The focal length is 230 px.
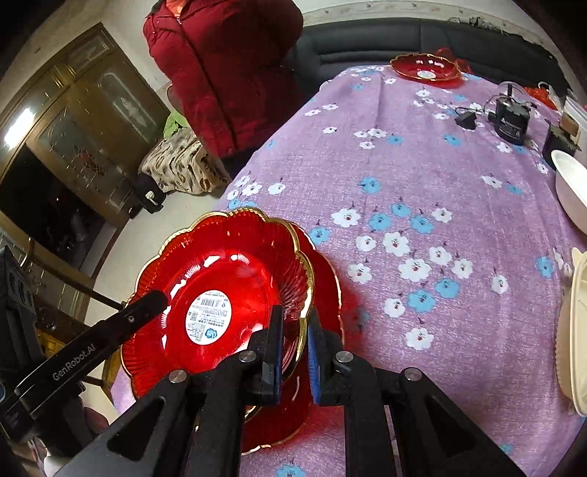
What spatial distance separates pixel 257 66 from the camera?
46.7cm

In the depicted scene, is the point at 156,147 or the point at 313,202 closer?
the point at 313,202

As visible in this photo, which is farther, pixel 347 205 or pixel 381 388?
pixel 347 205

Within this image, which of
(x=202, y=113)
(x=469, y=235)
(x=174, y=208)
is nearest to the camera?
(x=469, y=235)

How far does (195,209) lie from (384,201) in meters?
1.798

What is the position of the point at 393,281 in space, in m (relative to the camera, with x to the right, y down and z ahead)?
(0.086, 0.024, 0.172)

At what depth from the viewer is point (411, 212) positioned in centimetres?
19.4

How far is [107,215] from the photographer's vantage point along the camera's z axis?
7.068 feet

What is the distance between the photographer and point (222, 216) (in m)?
0.176

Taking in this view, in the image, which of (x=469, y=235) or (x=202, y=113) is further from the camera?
(x=202, y=113)

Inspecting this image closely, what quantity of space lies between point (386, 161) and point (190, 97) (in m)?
0.644

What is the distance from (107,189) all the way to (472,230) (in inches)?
125.74

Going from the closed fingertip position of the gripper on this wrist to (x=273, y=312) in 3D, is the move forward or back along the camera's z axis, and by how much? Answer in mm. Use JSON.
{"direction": "back", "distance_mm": 21}

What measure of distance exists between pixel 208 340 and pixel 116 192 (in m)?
3.064

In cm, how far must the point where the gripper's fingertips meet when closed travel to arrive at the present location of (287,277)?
2.5

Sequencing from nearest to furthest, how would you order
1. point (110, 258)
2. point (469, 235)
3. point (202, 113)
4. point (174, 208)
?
point (469, 235) → point (202, 113) → point (174, 208) → point (110, 258)

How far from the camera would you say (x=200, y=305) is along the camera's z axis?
0.550ft

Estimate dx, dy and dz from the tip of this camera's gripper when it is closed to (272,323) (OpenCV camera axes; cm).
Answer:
(-0.9, -0.4, -3.0)

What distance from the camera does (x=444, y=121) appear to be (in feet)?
0.772

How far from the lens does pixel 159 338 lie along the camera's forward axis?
0.509ft

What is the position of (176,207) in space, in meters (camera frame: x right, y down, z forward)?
(-1.077, -0.433, 1.915)

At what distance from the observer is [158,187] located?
6.603 feet

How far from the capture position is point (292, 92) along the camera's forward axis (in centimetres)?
57.9

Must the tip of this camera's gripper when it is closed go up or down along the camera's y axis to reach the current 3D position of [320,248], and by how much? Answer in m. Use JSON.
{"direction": "up", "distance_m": 0.041}

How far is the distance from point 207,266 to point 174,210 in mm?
2040

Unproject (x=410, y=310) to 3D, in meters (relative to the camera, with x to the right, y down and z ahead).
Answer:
(0.095, 0.045, 0.155)

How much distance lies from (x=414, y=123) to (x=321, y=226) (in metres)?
0.224
